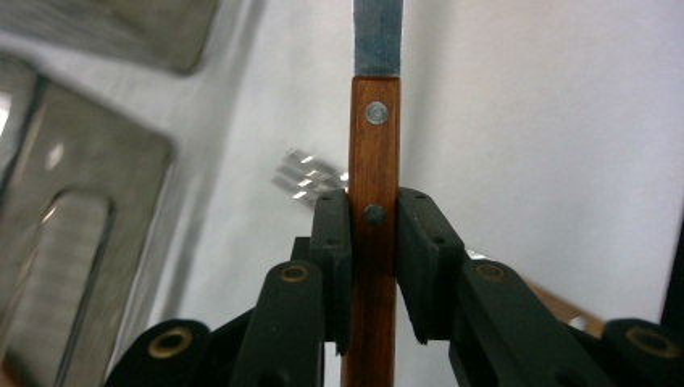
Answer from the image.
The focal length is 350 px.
- i need the depth for the spot at column 525, row 149
Give it in cm.
- 16.4 centimeters
- Give me the depth of the spot at column 226, row 34. Give it in cm.
- 17.8 centimeters
- how far away is the spot at column 437, row 34 from the spot at column 431, row 24
Give it in cm.
- 0.6 centimeters
- Between the spot at column 226, row 34 and the spot at column 525, row 149, what's the distance (cm)?
- 15.8 centimeters
- the depth at the spot at column 437, row 34 (cm)?
- 17.2 centimeters
